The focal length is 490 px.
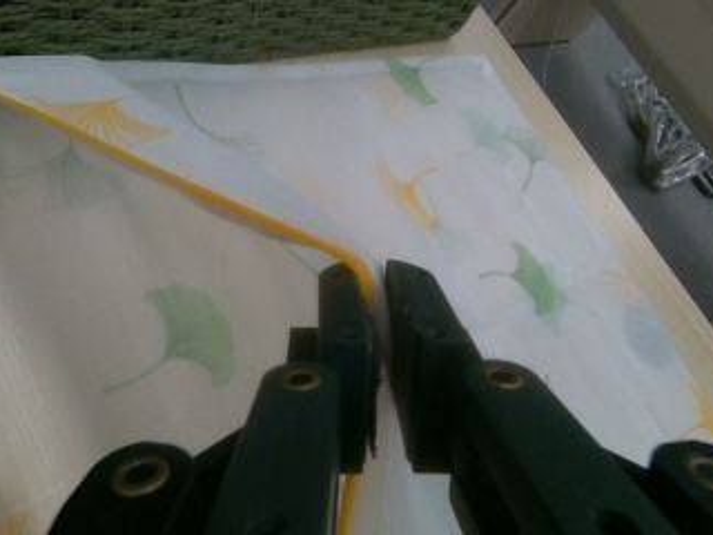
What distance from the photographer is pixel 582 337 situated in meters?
0.341

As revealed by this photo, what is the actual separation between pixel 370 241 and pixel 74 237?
0.159 m

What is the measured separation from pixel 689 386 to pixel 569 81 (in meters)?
1.857

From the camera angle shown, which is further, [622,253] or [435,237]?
[622,253]

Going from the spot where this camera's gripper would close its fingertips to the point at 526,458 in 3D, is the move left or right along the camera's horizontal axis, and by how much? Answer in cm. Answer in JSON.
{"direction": "right", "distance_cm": 1.7}

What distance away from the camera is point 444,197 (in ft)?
1.106

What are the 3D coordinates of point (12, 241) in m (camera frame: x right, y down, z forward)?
(-0.152, -0.011, 0.203)

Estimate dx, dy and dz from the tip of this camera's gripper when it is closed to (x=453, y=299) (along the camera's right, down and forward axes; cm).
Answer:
(5.7, 1.3, 19.0)

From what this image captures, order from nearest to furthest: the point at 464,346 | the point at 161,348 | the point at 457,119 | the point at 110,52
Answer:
the point at 464,346, the point at 161,348, the point at 110,52, the point at 457,119

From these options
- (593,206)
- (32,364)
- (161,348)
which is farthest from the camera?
(593,206)

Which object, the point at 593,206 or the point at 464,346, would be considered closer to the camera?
the point at 464,346

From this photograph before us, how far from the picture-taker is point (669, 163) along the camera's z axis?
182.9 centimetres

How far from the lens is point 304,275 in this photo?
0.262 m

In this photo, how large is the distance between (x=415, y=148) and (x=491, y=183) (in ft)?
0.215

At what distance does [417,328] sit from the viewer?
80 mm

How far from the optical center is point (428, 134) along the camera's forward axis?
357 mm

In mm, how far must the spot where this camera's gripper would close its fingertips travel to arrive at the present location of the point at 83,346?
149

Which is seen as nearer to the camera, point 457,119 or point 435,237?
point 435,237

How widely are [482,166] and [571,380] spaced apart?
16.3 cm

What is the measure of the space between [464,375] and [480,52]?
430 millimetres

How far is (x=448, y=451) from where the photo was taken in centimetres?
7.8

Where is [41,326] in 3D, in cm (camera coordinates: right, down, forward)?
(-13.3, 2.5, 19.5)

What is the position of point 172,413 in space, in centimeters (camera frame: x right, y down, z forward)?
(-8.0, 6.3, 20.5)

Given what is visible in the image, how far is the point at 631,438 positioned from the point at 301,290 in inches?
9.34

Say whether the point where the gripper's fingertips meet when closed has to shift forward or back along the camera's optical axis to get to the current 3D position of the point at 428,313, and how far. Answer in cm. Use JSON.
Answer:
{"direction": "back", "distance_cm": 2.7}

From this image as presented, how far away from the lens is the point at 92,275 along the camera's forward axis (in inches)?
8.37

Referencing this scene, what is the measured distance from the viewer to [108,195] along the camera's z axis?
231 mm
